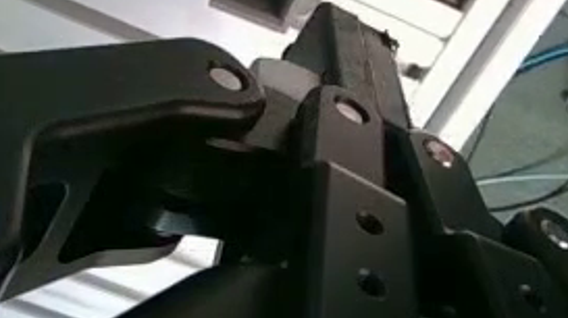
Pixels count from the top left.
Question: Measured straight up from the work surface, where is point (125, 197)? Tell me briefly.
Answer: Its height is 9.5 inches.

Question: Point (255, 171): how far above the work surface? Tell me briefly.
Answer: It's 9.3 inches up.

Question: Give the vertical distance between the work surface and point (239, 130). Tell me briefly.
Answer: It's 9.2 inches up.

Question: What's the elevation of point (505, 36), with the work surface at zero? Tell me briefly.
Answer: Its height is 0.0 inches.

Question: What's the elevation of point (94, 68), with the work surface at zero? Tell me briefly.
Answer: Its height is 9.3 inches.

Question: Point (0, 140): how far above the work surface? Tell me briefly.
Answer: It's 10.1 inches up.

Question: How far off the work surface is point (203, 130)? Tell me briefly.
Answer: Its height is 9.3 inches.

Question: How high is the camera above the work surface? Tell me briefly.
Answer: It's 12.7 inches up.

